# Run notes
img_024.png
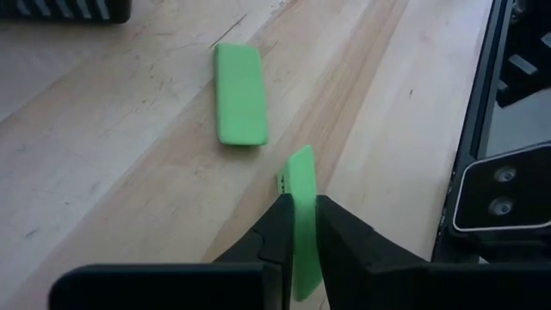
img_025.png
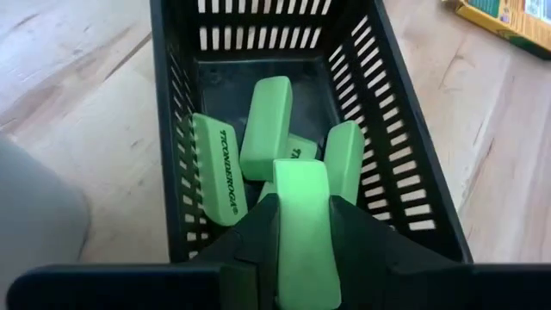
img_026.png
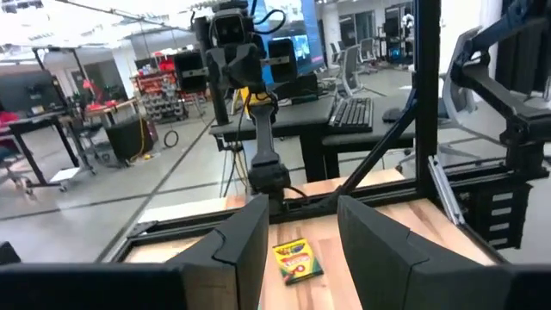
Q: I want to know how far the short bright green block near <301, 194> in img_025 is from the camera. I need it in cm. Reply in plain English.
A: The range from the camera to the short bright green block near <301, 194> in img_025 is 10.2 cm.
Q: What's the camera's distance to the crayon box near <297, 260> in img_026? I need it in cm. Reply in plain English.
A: From the lens, the crayon box near <297, 260> in img_026 is about 53.0 cm away.
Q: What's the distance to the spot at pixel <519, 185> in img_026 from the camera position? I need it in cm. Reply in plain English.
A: The range from the camera to the spot at pixel <519, 185> in img_026 is 63.6 cm.
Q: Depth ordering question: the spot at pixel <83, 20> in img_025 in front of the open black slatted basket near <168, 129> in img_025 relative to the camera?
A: No
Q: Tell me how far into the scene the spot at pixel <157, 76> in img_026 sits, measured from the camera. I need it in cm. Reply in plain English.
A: From the lens, the spot at pixel <157, 76> in img_026 is about 510.6 cm away.
